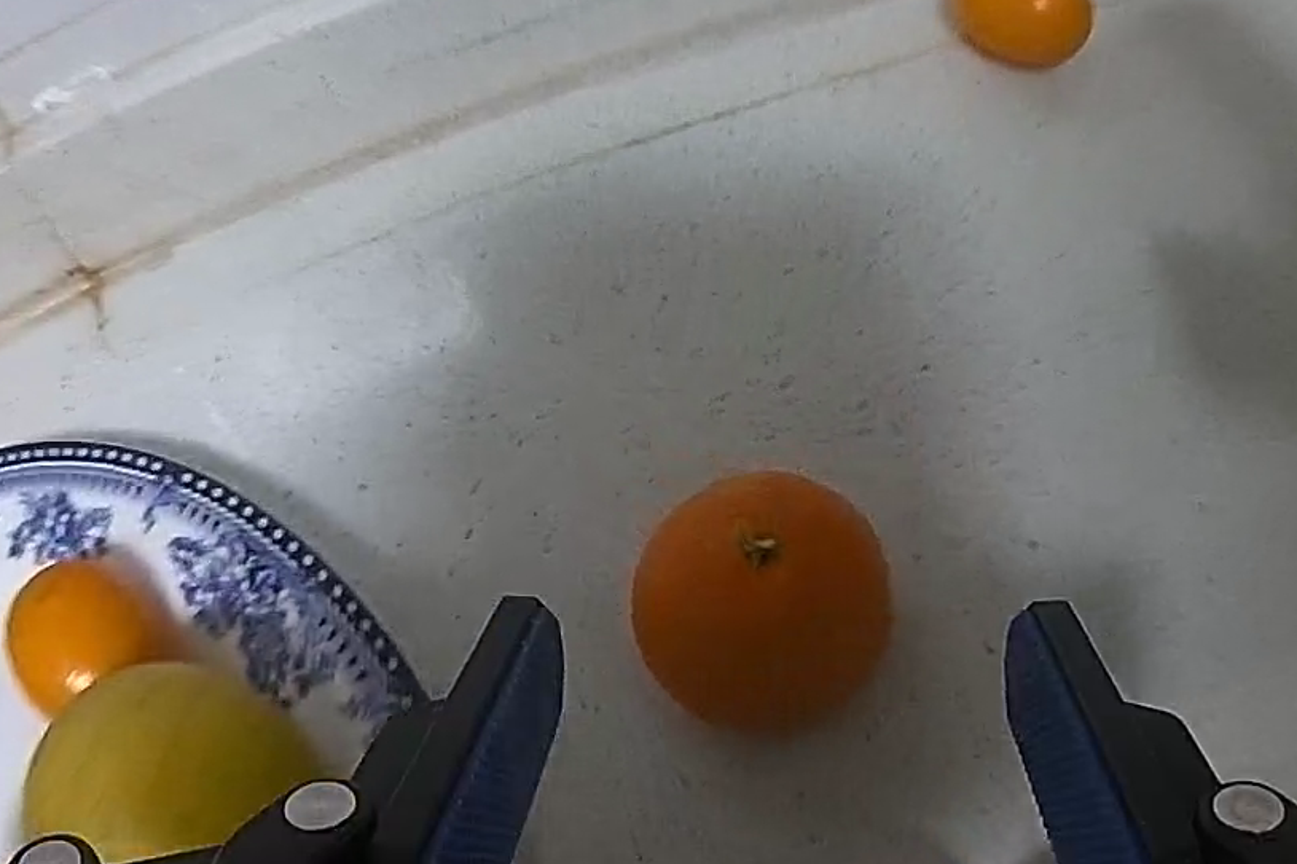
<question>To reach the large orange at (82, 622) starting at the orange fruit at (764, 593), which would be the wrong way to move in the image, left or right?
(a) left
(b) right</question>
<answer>(b) right</answer>
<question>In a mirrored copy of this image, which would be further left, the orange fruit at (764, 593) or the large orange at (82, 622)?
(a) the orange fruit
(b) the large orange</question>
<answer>(a) the orange fruit</answer>
